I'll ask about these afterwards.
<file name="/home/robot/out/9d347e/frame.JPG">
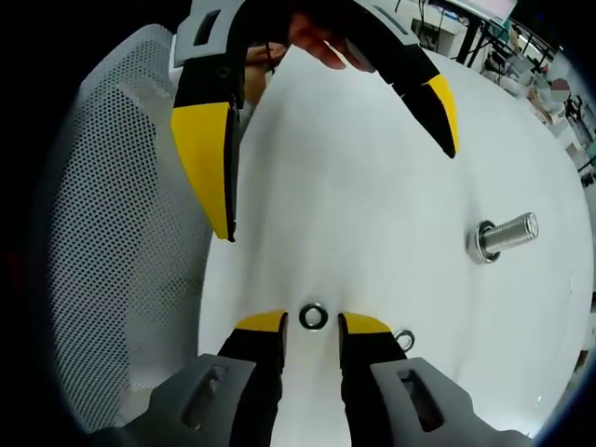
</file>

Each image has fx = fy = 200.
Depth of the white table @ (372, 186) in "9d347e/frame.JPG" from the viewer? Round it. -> About 15 cm from the camera.
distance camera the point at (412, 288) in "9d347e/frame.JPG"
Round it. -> Maybe 12 cm.
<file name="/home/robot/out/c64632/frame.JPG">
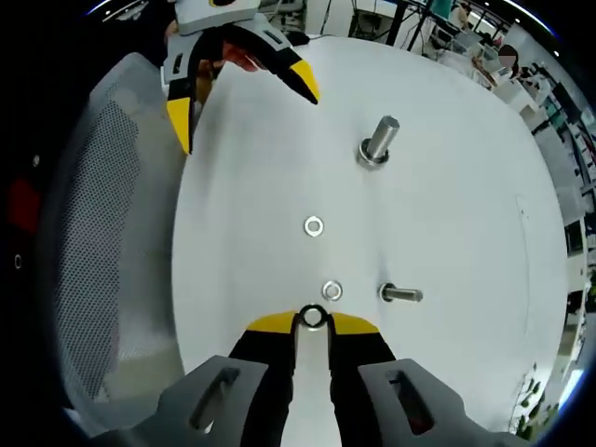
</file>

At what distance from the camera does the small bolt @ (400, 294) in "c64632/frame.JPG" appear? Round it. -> Around 14 cm.
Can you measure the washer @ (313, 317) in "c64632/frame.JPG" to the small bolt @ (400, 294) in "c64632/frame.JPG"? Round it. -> ~7 cm
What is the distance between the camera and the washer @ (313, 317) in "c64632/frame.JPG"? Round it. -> Roughly 13 cm.
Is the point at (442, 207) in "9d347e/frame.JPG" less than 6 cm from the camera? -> Nope.
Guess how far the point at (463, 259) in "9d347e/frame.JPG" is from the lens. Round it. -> The camera is 12 cm from the point at (463, 259) in "9d347e/frame.JPG".
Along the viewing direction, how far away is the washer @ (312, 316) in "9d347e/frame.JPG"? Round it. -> Somewhere near 13 cm.
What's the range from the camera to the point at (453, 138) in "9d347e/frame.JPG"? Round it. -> That's 8 cm.
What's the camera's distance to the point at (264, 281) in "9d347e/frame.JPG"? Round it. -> 14 cm from the camera.
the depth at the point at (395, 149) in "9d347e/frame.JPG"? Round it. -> 16 cm.
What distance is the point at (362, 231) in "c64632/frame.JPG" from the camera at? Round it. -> Somewhere near 19 cm.
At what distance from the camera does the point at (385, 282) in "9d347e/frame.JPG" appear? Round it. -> 13 cm from the camera.
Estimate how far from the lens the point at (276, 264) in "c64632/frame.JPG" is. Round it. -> Looks like 18 cm.
